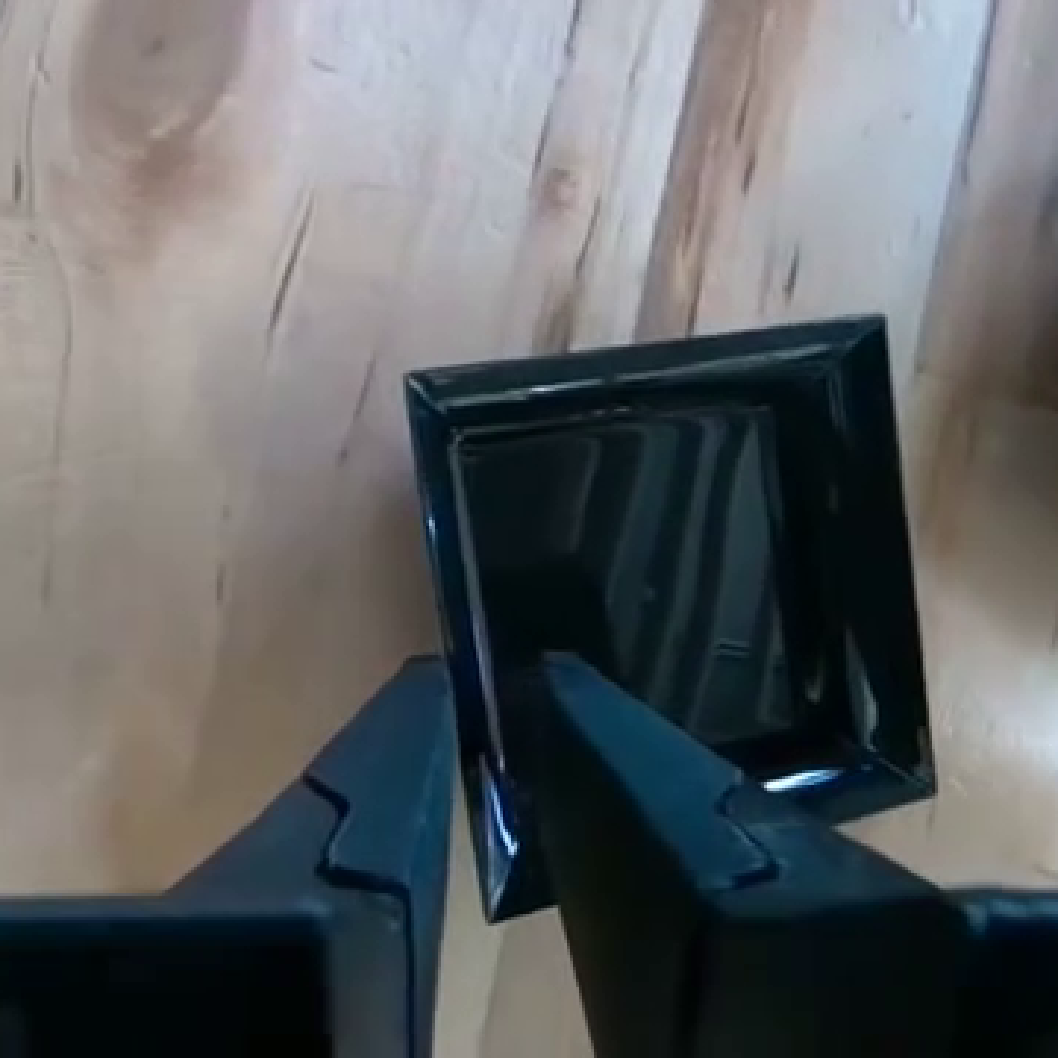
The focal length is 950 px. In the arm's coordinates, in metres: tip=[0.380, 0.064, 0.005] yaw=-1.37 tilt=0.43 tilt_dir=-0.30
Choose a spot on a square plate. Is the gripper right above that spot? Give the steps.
Square plate: pixel (671, 559)
Where the gripper would land: (499, 692)
Error right in the image ≈ 0.022 m
Error up in the image ≈ 0.015 m
Image right, in the arm's axes = (cos(yaw), sin(yaw)) = (cos(-1.37), sin(-1.37)) = (0.199, -0.980)
Image up, in the arm's axes = (-sin(yaw), cos(yaw)) = (0.980, 0.199)
Move = error right * image right + error up * image up = 0.022 * (0.199, -0.980) + 0.015 * (0.980, 0.199) = (0.019, -0.019) m
Goal = tip + move = (0.380, 0.064) + (0.019, -0.019) = (0.399, 0.045) m
Distance to move = sqrt(0.019^2 + (-0.019)^2) = 0.027 m
Lined up (within 0.02 m)? 0.027 >= 0.02, so no
